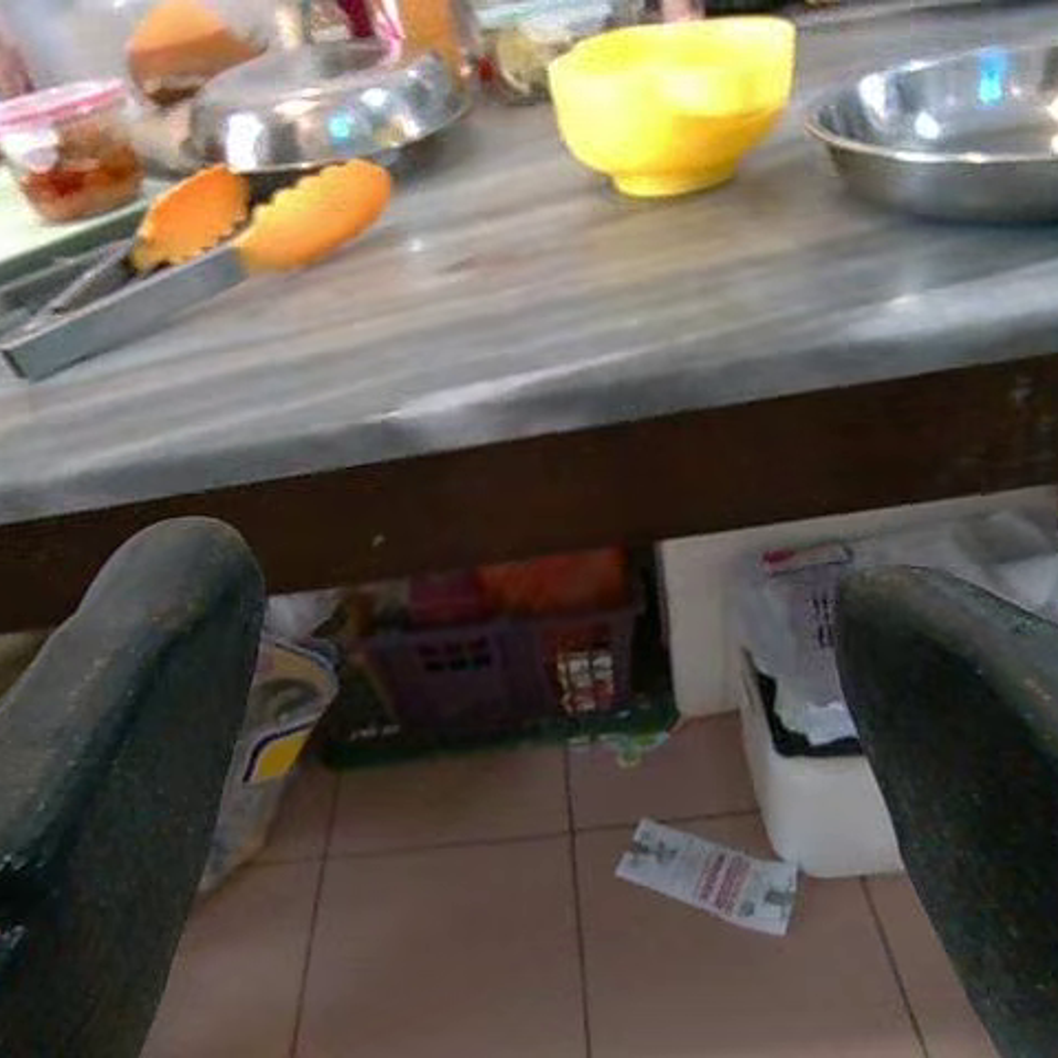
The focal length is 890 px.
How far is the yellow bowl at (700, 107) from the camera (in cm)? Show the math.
Physical size ≈ 9.5 cm
Opposite edges: (557, 122), (789, 98)
Size in pixels = √((789 − 557)² + (122 − 98)²) = 233 px
Distance from the camera = focal length × physical size / size in pixels = 890 × 9.5 / 233 = 36.3 cm
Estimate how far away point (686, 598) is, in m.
0.907
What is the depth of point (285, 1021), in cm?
84.9
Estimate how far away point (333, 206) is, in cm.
40.1
